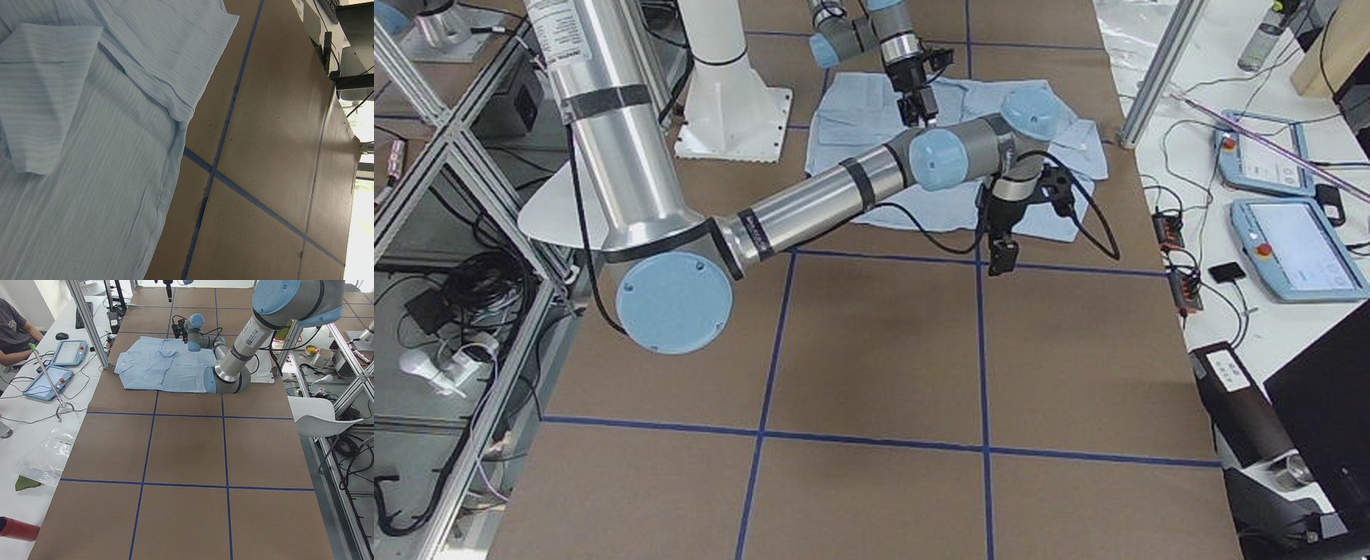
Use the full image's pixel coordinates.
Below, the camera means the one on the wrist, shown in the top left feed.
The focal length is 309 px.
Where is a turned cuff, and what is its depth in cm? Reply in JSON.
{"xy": [41, 94], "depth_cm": 23.7}
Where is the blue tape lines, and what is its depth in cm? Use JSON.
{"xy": [214, 167], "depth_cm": 41.7}
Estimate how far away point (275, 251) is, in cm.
56.2
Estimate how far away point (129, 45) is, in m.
0.302
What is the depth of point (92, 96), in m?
0.271
